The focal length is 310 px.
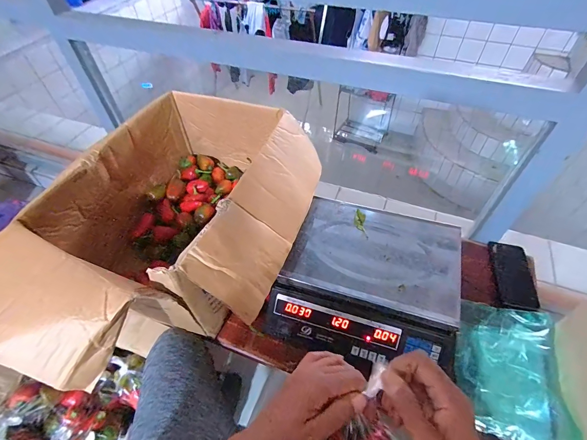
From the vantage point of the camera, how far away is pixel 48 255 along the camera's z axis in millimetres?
453

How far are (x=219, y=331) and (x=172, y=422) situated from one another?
17.8cm

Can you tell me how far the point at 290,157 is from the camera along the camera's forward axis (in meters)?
0.647

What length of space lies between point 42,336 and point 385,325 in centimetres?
51.5

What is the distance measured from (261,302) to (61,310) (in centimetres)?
27.2

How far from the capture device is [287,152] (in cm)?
64.6

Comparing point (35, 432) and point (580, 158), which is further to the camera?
point (580, 158)

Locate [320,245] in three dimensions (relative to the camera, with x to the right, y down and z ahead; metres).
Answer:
(0.055, 0.052, 0.632)

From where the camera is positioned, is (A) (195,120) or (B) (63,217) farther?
(A) (195,120)

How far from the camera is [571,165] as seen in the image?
1817mm

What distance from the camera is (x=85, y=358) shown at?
403mm

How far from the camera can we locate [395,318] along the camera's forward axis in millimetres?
553

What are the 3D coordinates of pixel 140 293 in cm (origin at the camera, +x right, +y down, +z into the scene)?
(-21.4, 10.2, 43.1)

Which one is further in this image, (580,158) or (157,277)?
(580,158)

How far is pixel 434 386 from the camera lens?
26.6 centimetres

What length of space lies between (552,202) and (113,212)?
93.14 inches

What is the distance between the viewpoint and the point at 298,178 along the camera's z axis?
0.644 m

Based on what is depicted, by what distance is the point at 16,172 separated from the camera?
1426mm

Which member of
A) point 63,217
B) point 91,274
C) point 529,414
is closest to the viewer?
point 91,274

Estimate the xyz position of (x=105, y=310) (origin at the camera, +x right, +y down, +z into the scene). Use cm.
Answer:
(-24.9, 11.9, 40.7)

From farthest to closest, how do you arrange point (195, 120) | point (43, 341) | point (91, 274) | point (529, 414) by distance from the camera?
point (195, 120), point (529, 414), point (91, 274), point (43, 341)

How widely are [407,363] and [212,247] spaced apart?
0.304 m

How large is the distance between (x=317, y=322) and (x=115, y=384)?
46.2 cm
